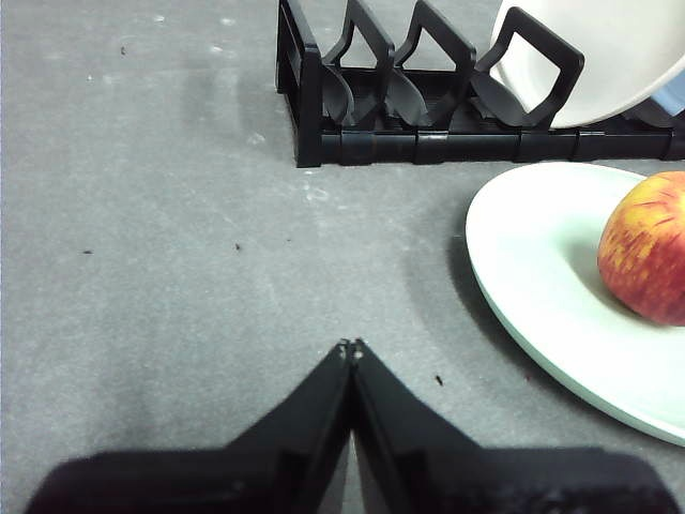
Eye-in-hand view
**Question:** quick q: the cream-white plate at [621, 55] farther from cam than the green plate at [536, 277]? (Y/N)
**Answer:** Y

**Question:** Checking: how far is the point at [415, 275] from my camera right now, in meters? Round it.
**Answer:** About 0.27 m from the camera.

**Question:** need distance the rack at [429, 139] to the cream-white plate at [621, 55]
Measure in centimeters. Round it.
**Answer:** That's roughly 15 cm.

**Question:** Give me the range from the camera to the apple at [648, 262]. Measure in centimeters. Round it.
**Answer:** It's roughly 23 cm from the lens.

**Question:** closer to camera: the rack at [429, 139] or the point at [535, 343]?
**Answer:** The point at [535, 343].

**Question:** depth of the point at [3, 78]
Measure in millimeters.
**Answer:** It's about 356 mm away.

